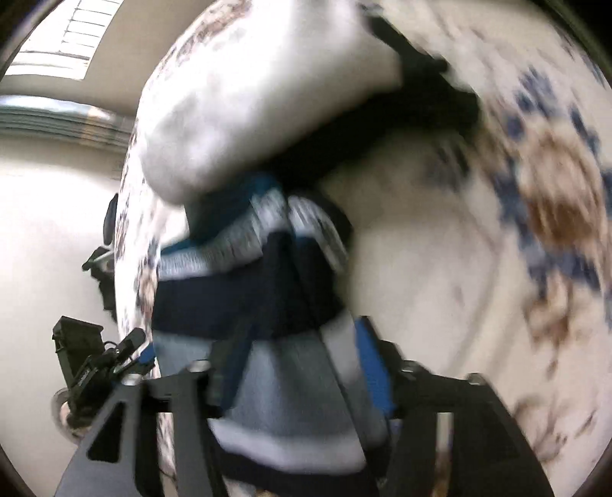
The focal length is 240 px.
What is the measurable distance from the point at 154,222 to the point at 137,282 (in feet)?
0.543

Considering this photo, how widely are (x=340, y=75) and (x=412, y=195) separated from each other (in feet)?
0.328

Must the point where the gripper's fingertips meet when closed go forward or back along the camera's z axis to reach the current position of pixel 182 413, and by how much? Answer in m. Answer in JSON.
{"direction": "back", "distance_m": 0.077}

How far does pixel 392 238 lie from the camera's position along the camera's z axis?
0.557ft

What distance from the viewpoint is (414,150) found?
0.158 metres

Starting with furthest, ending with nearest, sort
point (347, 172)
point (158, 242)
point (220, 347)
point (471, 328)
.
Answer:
point (158, 242) → point (347, 172) → point (471, 328) → point (220, 347)

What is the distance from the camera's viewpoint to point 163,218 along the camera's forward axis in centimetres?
37.2

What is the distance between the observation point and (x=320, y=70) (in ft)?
0.345

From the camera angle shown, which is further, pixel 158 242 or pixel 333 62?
pixel 158 242

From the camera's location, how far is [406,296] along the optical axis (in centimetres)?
16.2

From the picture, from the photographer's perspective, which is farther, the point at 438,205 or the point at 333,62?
the point at 438,205

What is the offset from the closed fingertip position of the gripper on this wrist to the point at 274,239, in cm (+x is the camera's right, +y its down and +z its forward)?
(-2.5, -4.9, 2.5)

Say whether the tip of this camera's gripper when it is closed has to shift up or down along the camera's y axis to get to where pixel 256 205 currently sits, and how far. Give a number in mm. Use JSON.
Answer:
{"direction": "up", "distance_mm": 75}

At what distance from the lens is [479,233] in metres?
0.134

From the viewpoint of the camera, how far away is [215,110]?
139 millimetres

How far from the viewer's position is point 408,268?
0.534ft

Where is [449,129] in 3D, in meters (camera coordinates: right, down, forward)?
(0.106, -0.098, 0.139)

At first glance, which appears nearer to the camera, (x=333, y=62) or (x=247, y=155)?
(x=333, y=62)

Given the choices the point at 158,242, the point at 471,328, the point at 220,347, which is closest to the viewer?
the point at 220,347

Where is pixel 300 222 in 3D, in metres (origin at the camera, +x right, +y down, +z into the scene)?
(-0.007, -0.024, 0.159)

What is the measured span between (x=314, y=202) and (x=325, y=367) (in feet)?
0.376

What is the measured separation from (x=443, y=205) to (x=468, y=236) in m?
0.029

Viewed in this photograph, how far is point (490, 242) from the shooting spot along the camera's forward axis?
0.130 meters

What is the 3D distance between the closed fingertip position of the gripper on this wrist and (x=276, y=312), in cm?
2.8

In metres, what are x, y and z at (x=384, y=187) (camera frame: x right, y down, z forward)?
(0.057, -0.055, 0.173)

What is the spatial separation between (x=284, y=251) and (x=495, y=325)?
0.159 meters

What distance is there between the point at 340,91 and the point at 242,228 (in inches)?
4.69
